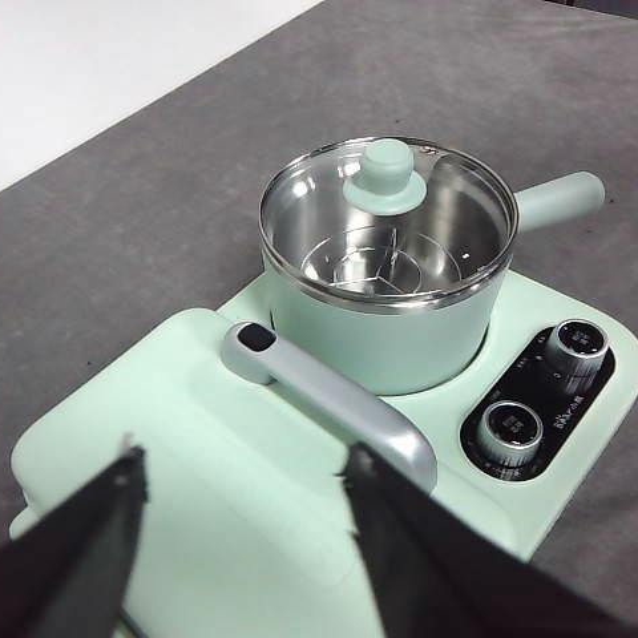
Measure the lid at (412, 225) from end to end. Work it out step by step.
Physical size ≈ 15.7 cm
Opposite edges: (261, 225), (516, 225)
Size in pixels = 516 - 261 = 255 px
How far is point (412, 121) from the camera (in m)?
0.702
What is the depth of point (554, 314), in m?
0.423
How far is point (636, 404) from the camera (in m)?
0.433
